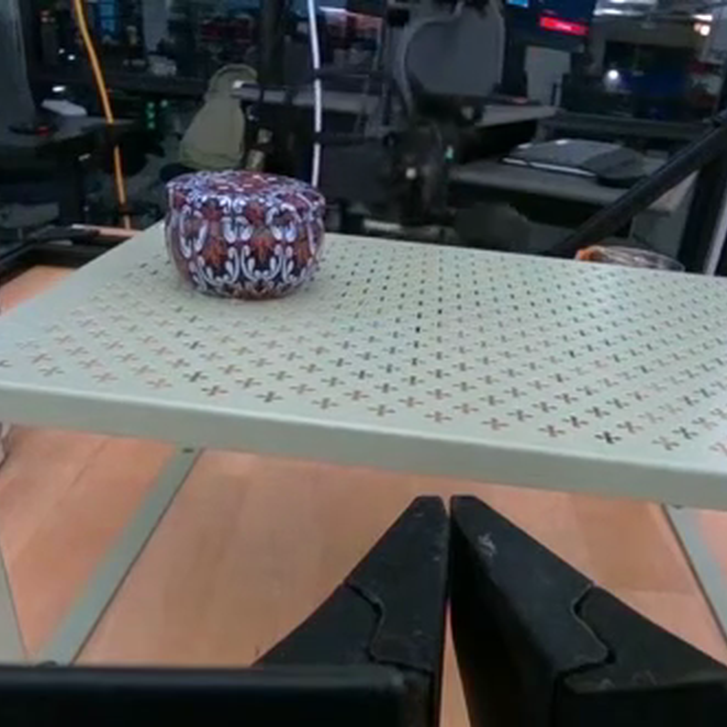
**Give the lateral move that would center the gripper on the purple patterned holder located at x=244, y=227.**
Looks like 2.2 inches left.

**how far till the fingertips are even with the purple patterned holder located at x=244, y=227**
About 6.2 inches.

